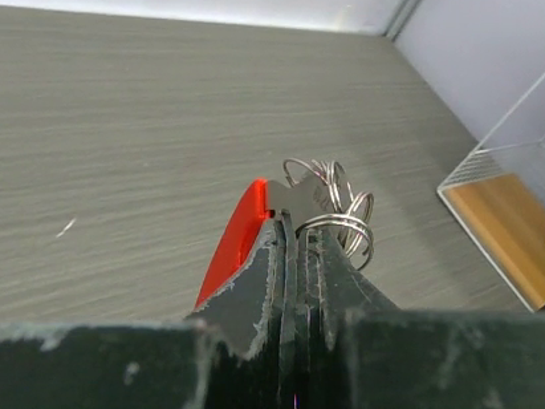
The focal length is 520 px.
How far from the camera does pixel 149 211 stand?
1.670ft

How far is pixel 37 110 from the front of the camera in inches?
21.05

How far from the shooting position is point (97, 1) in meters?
0.685

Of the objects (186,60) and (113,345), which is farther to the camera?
(186,60)

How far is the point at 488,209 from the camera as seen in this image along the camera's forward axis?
0.717 meters

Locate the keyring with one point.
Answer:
(330, 209)

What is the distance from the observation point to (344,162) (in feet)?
2.217

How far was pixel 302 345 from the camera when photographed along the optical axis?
0.081 m

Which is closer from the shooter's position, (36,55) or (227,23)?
(36,55)

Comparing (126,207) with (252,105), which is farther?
(252,105)

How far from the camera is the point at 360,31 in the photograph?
96.4cm

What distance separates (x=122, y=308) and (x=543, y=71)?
0.711 m

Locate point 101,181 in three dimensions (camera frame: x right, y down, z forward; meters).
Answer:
(-0.163, -0.023, 0.510)

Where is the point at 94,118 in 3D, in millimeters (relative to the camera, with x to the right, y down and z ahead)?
(-186, -91, 558)

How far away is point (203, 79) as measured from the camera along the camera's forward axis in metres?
0.670

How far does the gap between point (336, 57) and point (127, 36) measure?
0.346 metres

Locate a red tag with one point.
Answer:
(234, 243)

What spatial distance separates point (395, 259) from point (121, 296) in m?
0.307

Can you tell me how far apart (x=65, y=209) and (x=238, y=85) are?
0.302 meters
